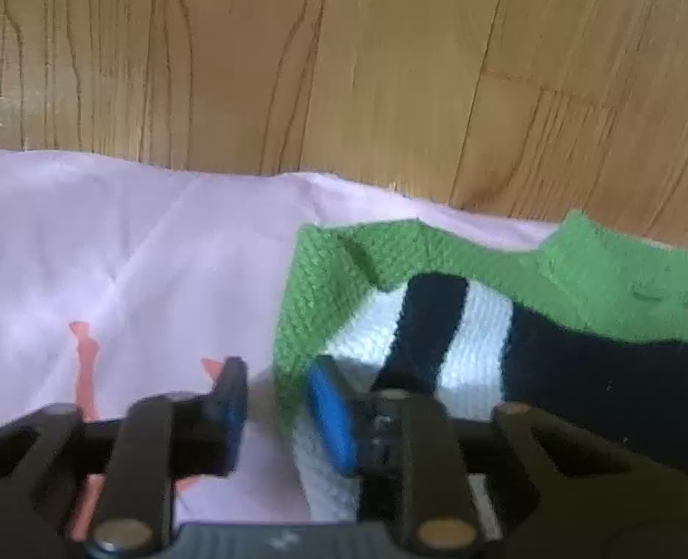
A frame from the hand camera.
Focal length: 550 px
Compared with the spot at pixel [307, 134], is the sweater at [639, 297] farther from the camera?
No.
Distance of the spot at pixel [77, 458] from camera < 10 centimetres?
Yes.
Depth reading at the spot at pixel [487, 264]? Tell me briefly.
Somewhere near 21.8 centimetres.
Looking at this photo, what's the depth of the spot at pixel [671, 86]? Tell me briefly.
26.1 centimetres.
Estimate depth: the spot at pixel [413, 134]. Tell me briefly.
The camera is 28.3 centimetres from the spot at pixel [413, 134].
